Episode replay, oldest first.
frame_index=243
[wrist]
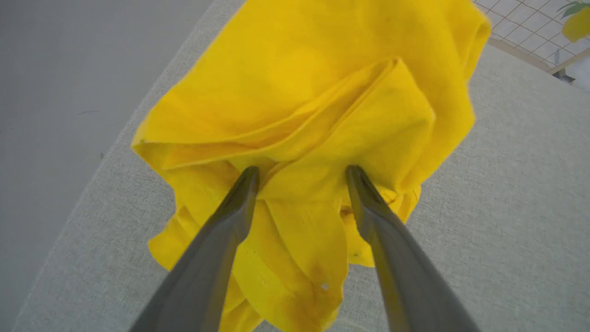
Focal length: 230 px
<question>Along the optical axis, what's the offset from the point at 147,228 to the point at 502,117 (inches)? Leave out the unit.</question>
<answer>1.3</answer>
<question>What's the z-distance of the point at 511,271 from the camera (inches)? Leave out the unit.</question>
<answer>5.9</answer>
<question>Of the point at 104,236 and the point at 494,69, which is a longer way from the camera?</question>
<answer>point at 494,69</answer>
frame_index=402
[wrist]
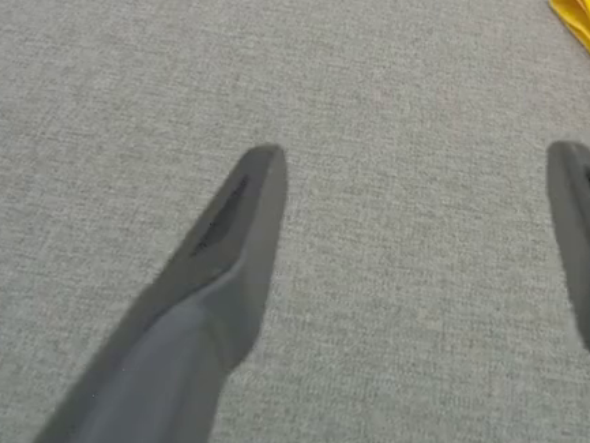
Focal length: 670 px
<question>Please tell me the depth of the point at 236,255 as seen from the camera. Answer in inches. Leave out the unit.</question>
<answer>3.4</answer>
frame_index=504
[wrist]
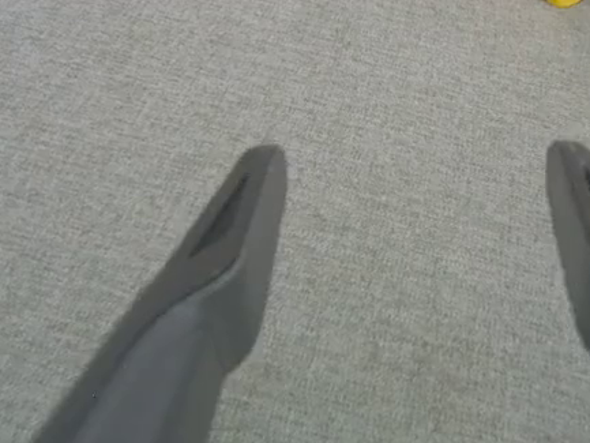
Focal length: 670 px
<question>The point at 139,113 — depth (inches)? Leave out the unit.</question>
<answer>7.8</answer>
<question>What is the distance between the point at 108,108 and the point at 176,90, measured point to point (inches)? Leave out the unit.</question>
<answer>0.8</answer>
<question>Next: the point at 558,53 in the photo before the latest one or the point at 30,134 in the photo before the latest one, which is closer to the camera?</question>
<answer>point at 30,134 in the photo before the latest one</answer>
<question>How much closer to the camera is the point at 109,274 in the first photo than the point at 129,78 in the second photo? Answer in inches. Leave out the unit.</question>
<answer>3.4</answer>
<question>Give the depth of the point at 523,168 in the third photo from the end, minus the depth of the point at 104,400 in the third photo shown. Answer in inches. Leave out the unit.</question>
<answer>4.1</answer>
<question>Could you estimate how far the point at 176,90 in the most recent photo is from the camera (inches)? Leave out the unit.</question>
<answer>8.0</answer>
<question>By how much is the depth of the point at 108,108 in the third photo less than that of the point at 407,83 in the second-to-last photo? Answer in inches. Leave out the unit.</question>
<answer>1.7</answer>
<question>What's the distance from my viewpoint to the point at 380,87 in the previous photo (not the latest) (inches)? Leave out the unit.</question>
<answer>9.4</answer>
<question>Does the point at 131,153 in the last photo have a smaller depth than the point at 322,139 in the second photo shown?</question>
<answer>yes</answer>
